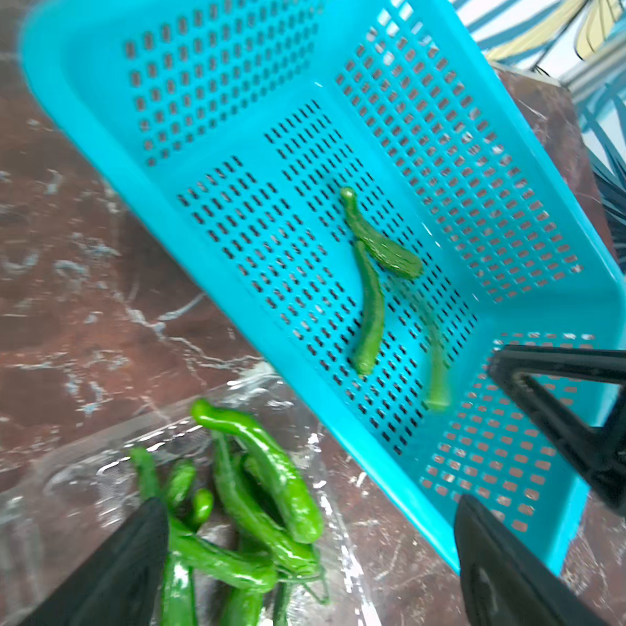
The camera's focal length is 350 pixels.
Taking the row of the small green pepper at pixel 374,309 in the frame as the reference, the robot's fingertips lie below it.
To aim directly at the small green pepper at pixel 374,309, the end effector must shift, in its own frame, down.
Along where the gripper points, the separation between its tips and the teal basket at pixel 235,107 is 23.1 cm.
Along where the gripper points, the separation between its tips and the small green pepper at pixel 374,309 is 19.4 cm.
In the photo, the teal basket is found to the left of the gripper.
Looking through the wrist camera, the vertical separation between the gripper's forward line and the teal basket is 9.7 cm up.
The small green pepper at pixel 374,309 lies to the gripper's right.
